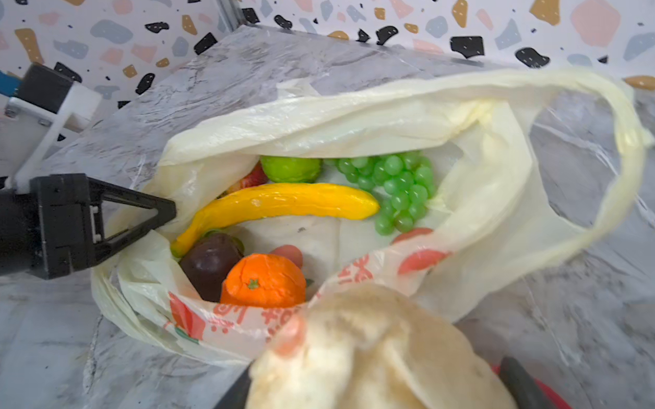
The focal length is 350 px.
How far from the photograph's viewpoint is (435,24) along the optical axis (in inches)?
20.55

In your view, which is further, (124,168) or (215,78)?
(215,78)

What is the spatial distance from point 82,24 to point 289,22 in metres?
0.336

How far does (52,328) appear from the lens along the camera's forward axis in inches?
15.41

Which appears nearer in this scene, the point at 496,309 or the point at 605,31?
the point at 496,309

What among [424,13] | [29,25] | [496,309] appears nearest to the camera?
[496,309]

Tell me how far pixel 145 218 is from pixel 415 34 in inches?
18.17

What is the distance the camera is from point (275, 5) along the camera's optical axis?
709 mm

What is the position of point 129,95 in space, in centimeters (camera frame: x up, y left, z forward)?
(19.3, 36.1, 71.2)

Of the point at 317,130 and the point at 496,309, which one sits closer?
the point at 496,309

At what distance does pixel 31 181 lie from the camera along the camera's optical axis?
0.931 feet

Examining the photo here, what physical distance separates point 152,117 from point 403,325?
61.9 cm

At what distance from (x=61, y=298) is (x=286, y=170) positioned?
0.253 metres

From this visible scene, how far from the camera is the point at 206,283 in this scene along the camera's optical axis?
1.053 ft

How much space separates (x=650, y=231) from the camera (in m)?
0.271

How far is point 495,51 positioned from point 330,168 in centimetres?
31.2

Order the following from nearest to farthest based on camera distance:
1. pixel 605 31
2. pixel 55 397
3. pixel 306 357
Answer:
1. pixel 306 357
2. pixel 55 397
3. pixel 605 31

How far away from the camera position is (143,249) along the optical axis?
1.079 ft

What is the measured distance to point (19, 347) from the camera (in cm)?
38.8

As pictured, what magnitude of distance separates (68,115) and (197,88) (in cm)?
34.8

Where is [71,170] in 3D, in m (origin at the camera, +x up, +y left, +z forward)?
(0.048, 0.353, 0.560)

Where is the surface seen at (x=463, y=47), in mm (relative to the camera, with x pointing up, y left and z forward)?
(234, -217, 517)

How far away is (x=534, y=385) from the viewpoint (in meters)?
0.078
